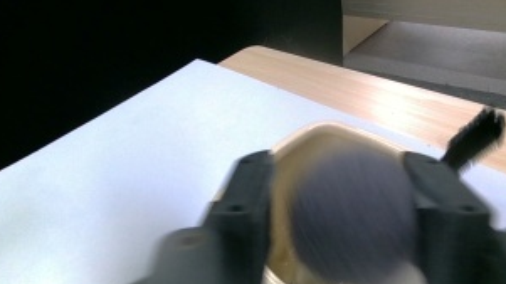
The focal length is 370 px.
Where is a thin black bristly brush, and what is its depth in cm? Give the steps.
Location: (476, 136)
Edge pixels: (463, 128), (485, 152)
Apparent size = √((485 - 463)² + (152 - 128)²) = 33 px
Real size ≈ 1.1 cm
Distance from the camera = focal length · real size / apparent size = 370 · 1.1 / 33 = 12.3 cm
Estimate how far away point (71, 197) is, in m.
0.364
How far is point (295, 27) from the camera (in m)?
1.115
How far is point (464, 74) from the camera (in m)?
1.479
